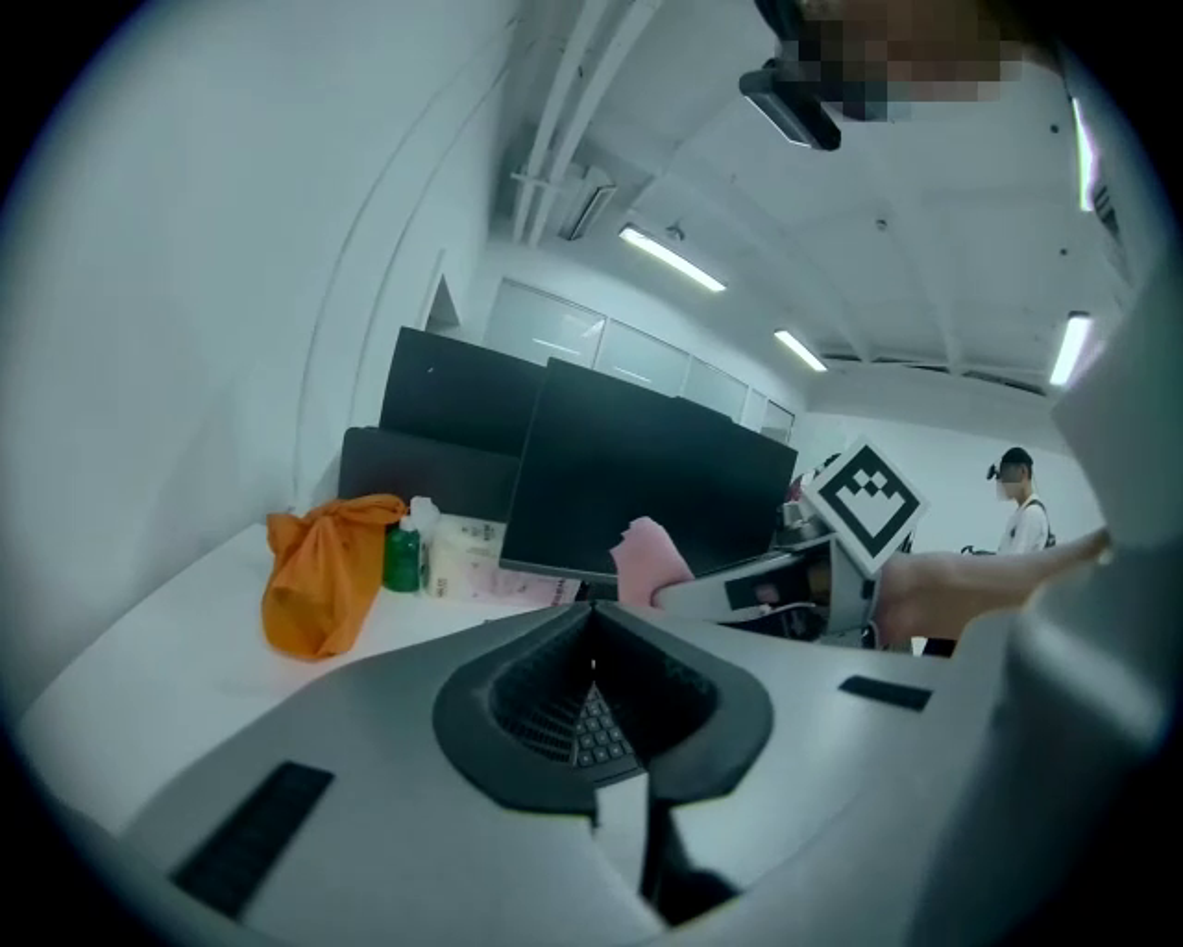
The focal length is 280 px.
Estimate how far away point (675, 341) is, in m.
3.14
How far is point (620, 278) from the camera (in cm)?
275.7
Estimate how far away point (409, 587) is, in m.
0.41
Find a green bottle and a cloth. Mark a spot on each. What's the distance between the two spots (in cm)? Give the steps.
Green bottle: pixel (403, 553), depth ≈ 41.0 cm
Cloth: pixel (647, 557), depth ≈ 20.5 cm
Offset across the image ≈ 36.3 cm
Depth offset = 41.0 - 20.5 = 20.5 cm
Straight-line distance = √(offset across the image² + depth offset²) = √(36.3² + 20.5²) = 41.7 cm
